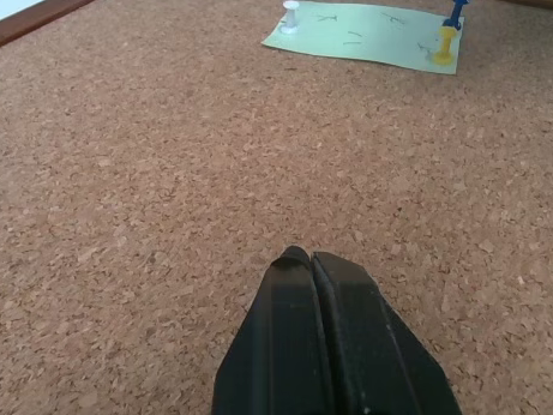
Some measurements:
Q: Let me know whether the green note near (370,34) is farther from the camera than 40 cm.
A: Nope
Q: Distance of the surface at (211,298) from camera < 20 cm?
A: Yep
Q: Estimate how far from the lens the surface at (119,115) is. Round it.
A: 16 cm
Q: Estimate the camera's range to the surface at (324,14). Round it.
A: 21 cm
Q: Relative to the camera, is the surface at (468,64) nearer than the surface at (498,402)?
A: Nope
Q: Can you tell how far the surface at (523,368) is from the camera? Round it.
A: 9 cm
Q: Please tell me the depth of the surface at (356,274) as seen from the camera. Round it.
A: 9 cm
